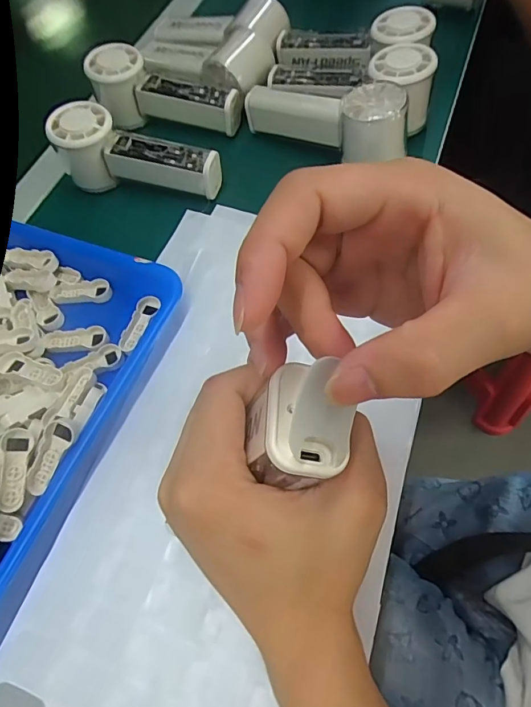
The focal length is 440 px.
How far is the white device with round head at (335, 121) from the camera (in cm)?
40.6
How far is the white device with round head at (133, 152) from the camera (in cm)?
40.6
